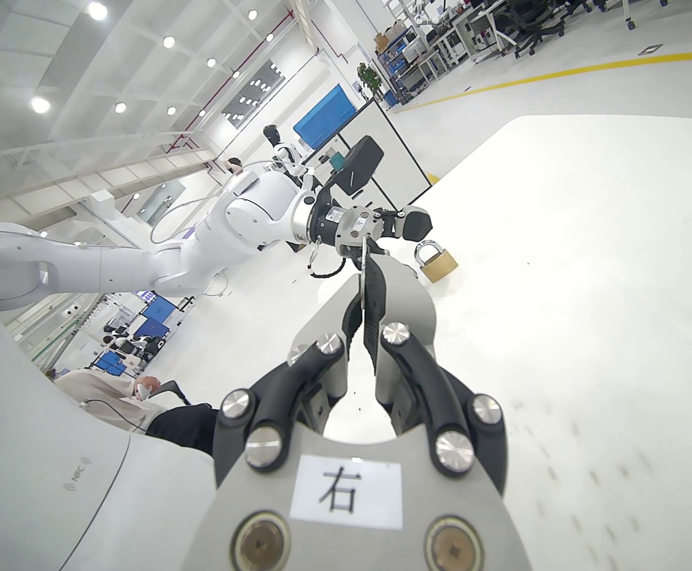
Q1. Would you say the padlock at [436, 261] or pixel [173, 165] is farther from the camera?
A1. pixel [173, 165]

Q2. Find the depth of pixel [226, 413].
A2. 3.2 inches

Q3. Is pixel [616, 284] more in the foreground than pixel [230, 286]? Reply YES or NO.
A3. YES

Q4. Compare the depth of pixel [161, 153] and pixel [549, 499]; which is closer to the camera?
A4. pixel [549, 499]

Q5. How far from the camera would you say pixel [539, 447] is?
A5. 7.1 inches

